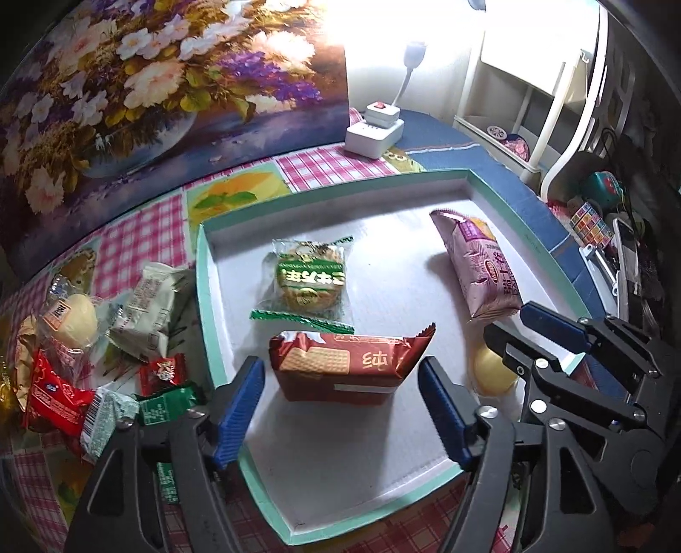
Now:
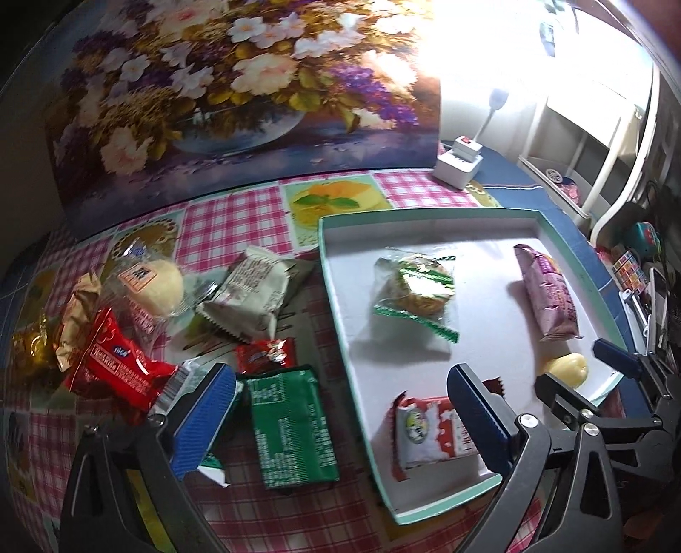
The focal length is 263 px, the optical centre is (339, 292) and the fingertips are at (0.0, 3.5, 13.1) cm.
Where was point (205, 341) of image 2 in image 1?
[118, 365]
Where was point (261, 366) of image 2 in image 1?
[153, 386]
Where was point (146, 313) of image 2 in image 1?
[66, 348]
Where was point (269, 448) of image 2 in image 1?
[163, 466]
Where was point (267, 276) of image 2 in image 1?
[156, 294]
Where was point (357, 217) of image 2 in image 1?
[242, 213]
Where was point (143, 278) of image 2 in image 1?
[61, 316]
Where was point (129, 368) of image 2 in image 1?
[59, 402]
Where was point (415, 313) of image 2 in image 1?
[297, 312]
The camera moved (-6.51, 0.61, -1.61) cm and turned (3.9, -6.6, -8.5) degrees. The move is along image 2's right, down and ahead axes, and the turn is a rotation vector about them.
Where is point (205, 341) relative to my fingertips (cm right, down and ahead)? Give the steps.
Match in image 1: (118, 365)
Lens distortion: too large to triangulate
Depth ≈ 18.3 cm
Right of the camera ≈ -10.5 cm
Down from the camera ≈ 3.8 cm
From the fingertips = (right, down, depth) − fingertips = (-10.5, 3.8, 18.3) − (0.0, 3.5, 13.1) = (-10.5, 0.3, 5.2) cm
Between the fingers? no
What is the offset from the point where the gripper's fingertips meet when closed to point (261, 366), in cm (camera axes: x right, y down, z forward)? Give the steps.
Match in image 1: (153, 386)
Lens distortion: too large to triangulate
Depth ≈ 16.0 cm
Right of the camera ≈ -5.1 cm
Down from the camera ≈ 4.8 cm
From the fingertips = (right, down, depth) − fingertips = (-5.1, 4.8, 16.0) − (0.0, 3.5, 13.1) = (-5.1, 1.3, 2.9) cm
Between the fingers? no
